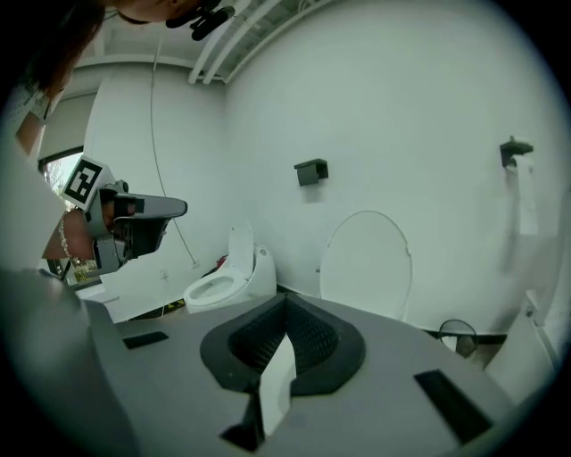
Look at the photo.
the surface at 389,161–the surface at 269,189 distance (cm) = 85.5
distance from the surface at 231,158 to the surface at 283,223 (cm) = 101.9
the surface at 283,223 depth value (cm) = 107.8
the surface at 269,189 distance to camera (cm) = 109.2
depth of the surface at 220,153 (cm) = 134.1
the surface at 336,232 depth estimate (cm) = 51.9
